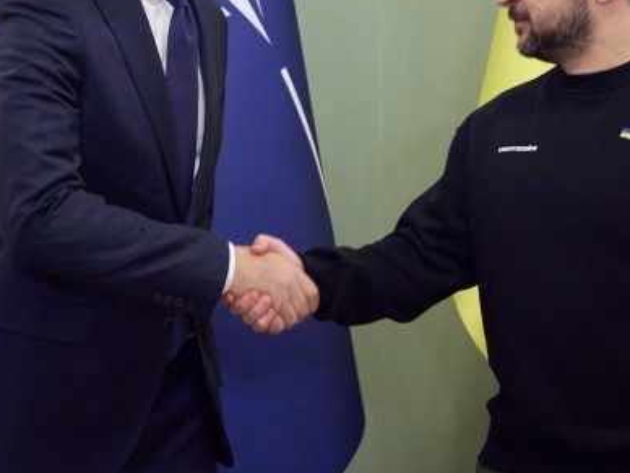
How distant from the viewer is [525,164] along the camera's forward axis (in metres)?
2.03

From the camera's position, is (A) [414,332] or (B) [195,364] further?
(A) [414,332]

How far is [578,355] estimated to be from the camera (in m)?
1.93

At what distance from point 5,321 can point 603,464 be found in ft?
2.74

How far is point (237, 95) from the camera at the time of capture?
2555 mm

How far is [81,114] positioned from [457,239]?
2.20ft

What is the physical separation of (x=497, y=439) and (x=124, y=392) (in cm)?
57

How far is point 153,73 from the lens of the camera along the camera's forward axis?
6.28 ft

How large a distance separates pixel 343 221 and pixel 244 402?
1.02 m

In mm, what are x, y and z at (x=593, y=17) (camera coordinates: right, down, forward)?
(415, -327, 2024)

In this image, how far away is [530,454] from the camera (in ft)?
6.52

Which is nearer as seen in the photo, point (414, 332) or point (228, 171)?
point (228, 171)

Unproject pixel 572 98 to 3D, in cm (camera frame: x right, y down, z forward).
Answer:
(39, -21, 205)

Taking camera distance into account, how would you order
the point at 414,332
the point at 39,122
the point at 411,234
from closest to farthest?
1. the point at 39,122
2. the point at 411,234
3. the point at 414,332

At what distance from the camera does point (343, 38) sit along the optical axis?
3.45 metres

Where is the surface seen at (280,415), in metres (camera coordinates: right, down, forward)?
(-0.06, 0.33, 2.56)

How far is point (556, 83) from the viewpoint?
2093mm

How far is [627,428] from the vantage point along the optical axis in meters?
1.90

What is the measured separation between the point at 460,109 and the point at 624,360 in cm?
156

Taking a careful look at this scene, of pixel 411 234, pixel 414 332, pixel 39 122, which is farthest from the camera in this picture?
pixel 414 332

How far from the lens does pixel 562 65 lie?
6.81 ft

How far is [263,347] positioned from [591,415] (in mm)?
791
